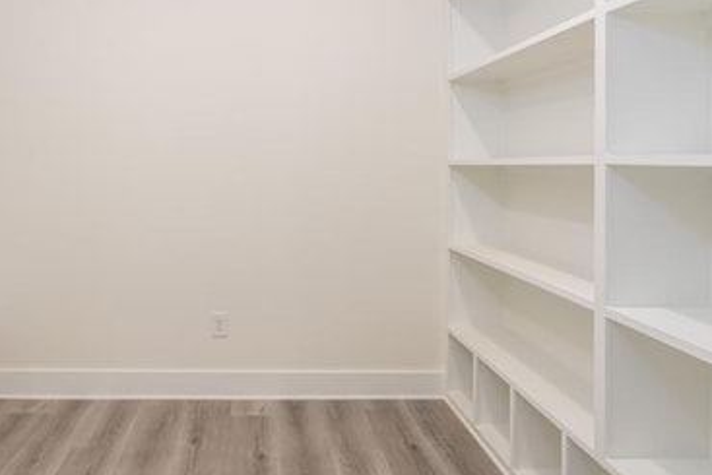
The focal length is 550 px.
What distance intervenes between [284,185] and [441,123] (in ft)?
2.81

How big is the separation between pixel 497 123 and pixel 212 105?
4.66ft

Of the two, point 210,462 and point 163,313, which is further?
point 163,313

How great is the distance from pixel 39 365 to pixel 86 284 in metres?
0.48

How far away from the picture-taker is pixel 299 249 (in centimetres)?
279

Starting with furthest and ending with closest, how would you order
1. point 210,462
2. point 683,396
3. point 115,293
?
point 115,293
point 210,462
point 683,396

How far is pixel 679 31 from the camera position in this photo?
1.58 metres

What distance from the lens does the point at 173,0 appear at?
8.25 feet

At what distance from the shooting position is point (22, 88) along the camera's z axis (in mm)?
2431

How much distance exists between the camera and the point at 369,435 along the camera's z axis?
8.25 ft

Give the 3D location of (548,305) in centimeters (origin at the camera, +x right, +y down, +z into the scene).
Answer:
(76, 26, 246)

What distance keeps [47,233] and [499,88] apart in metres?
2.37

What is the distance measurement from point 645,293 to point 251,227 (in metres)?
1.70

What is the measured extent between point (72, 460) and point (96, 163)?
134 centimetres

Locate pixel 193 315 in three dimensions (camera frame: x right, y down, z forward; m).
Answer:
(-0.84, 0.39, 2.73)

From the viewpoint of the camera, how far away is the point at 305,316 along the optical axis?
2.83 m

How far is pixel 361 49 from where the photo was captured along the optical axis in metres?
2.72

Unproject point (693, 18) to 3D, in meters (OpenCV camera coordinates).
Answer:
(0.89, -0.60, 1.59)

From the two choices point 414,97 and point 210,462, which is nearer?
point 210,462

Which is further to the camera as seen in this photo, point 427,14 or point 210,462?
point 427,14

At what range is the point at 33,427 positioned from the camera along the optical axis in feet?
7.61

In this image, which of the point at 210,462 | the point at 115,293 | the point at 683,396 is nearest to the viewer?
the point at 683,396

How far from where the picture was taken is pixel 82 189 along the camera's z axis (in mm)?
2544
